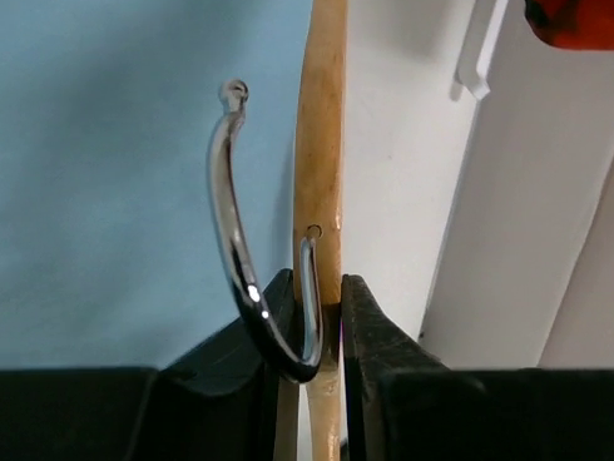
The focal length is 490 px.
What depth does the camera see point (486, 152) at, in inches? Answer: Measured from the camera, point (486, 152) is 24.3 inches away.
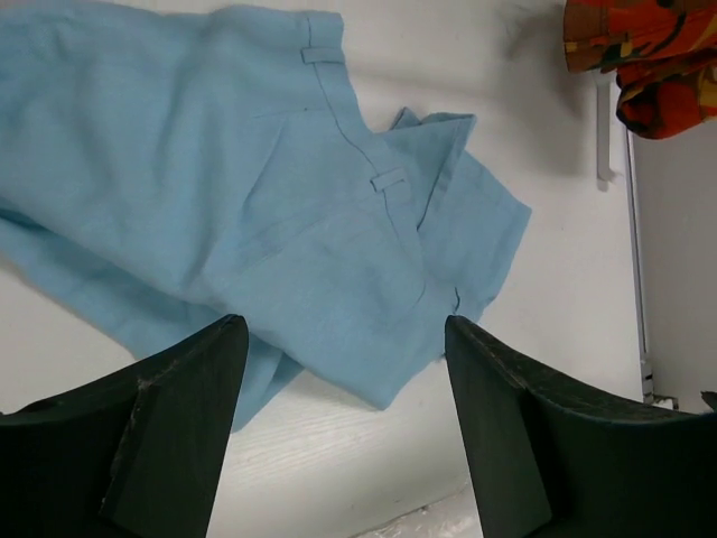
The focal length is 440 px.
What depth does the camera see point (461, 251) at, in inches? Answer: Measured from the camera, point (461, 251) is 20.9 inches away.
